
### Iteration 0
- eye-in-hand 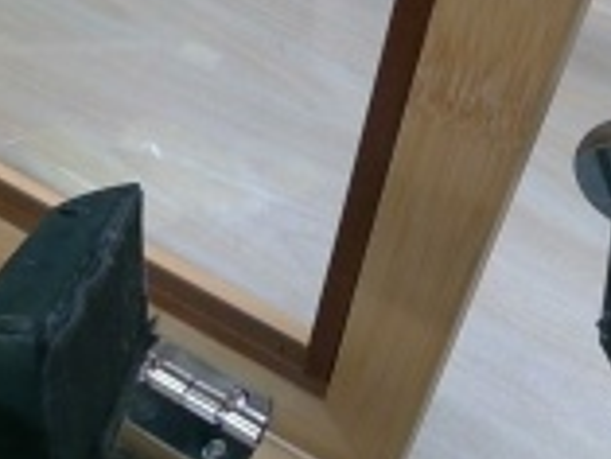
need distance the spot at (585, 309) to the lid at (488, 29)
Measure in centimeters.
18.4
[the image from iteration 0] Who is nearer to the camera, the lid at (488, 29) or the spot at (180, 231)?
lid at (488, 29)

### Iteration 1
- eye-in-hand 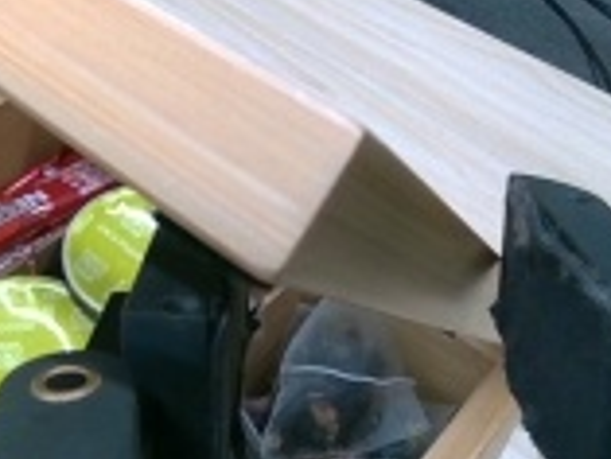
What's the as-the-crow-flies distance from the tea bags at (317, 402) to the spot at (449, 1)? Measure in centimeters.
153.0
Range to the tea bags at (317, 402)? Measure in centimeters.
25.7

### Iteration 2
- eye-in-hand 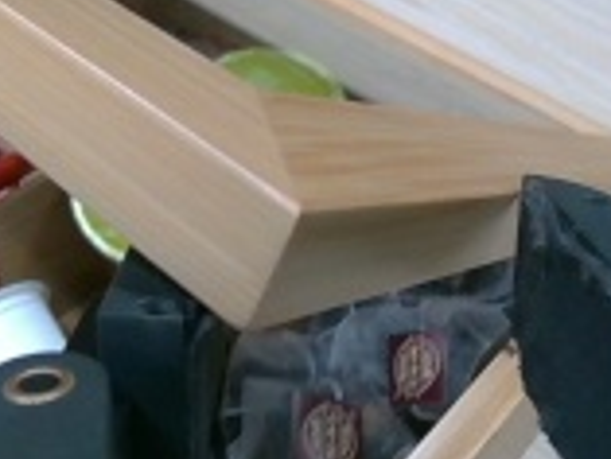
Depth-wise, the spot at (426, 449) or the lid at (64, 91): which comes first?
lid at (64, 91)
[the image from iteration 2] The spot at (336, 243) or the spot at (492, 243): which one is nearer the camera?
spot at (336, 243)
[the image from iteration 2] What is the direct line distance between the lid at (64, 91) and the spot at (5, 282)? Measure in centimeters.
19.7
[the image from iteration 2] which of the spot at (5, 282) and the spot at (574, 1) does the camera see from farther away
spot at (574, 1)
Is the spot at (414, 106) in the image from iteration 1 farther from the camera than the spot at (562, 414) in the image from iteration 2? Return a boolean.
True
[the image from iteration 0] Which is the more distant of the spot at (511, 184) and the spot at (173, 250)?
spot at (173, 250)
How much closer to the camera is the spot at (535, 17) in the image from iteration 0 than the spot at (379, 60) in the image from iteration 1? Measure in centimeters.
38.1
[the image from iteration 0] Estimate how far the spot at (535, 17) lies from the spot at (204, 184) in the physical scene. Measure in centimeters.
8.2
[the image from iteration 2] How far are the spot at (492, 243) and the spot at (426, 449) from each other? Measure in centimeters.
9.3
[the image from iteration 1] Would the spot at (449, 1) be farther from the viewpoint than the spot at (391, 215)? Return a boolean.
True
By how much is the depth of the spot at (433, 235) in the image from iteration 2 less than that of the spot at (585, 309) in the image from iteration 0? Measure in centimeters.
17.7
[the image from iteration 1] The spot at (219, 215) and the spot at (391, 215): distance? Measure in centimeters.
1.8
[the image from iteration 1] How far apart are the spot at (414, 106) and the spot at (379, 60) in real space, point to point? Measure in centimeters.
4.4
